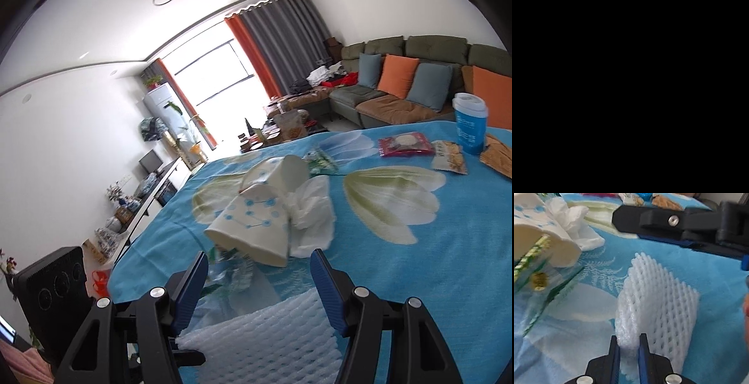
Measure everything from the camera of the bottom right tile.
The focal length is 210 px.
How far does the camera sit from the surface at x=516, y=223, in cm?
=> 12.7 cm.
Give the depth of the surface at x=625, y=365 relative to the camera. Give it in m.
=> 0.129 m.
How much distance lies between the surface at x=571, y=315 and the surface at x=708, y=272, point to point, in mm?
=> 208 mm.
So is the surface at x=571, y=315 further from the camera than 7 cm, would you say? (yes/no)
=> Yes.
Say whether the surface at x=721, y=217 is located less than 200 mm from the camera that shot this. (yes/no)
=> Yes.
